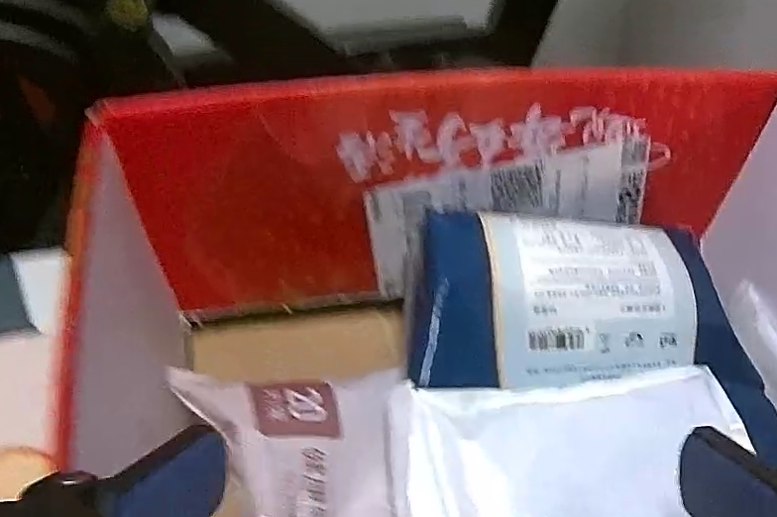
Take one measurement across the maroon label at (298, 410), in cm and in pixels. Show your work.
True size ≈ 2.9 cm
Endpoints: (253, 410), (337, 410)
Size in pixels = 337 - 253 = 84 px
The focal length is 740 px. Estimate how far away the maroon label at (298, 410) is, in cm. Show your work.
Distance = focal length × true size / size in pixels = 740 × 2.9 / 84 = 25.5 cm
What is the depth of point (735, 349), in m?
0.305
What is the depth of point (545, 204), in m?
0.329
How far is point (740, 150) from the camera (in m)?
0.339
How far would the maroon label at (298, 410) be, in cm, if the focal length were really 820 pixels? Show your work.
Distance = focal length × true size / size in pixels = 820 × 2.9 / 84 = 28.3 cm
